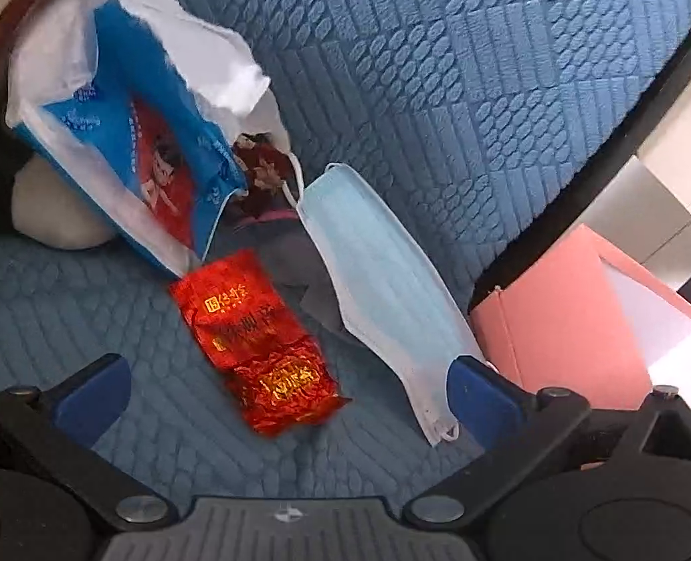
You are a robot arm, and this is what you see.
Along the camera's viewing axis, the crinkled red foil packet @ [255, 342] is 0.259 m out.
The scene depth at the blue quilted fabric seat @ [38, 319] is 0.199 m.
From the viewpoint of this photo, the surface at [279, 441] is 0.239 m away.
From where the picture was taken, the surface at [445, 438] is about 0.302 m away.
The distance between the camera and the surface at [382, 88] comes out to 0.289 m.
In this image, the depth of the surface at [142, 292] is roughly 0.242 m.
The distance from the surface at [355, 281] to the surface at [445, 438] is 0.116 m.
